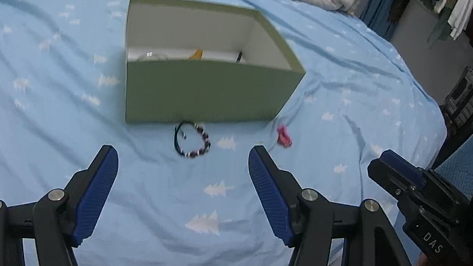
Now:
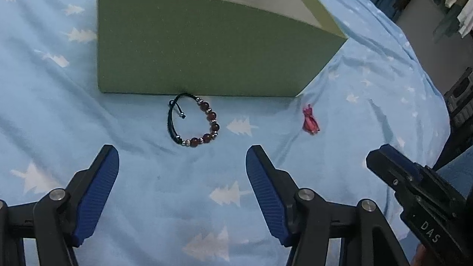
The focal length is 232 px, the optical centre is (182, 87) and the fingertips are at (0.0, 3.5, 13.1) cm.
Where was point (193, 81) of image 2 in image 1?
[191, 113]
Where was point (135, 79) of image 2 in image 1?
[151, 113]
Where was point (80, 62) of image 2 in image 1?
[109, 101]
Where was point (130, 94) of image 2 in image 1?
[147, 123]
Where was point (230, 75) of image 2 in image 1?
[217, 107]
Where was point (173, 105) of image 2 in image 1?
[178, 130]
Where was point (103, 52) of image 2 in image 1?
[129, 96]
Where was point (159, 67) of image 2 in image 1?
[167, 104]
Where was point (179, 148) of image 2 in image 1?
[182, 158]
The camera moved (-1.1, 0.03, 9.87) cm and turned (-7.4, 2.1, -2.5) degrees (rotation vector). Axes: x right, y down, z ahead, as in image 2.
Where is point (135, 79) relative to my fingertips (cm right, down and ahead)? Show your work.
Same point in image 1: (151, 113)
Lens distortion: small
Without the rotation = (151, 113) rotated by (7.4, -2.1, 2.5) degrees = (142, 81)
Disparity in x = 142 - 135 = 7 px, too small to triangulate
Estimated depth ~ 20.5 cm
Right of the camera = (x - centre x) * depth / focal length = (135 - 182) * 20.5 / 232 = -4.2 cm
Down from the camera = (y - centre y) * depth / focal length = (79 - 87) * 20.5 / 232 = -0.7 cm
Offset = (right, down, depth) - fingertips = (-4.2, -0.7, 20.5) - (0.0, 3.5, 13.1) = (-4.2, -4.2, 7.4) cm
Would closing now pinch that exact spot? no
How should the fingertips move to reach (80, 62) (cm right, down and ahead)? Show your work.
Same point in image 1: (109, 101)
Lens distortion: too large to triangulate
Estimated depth ~ 23.2 cm
Right of the camera ~ -11.0 cm
Down from the camera ~ -2.7 cm
Offset = (right, down, depth) - fingertips = (-11.0, -2.7, 23.2) - (0.0, 3.5, 13.1) = (-11.0, -6.2, 10.1) cm
Would closing now pinch that exact spot? no
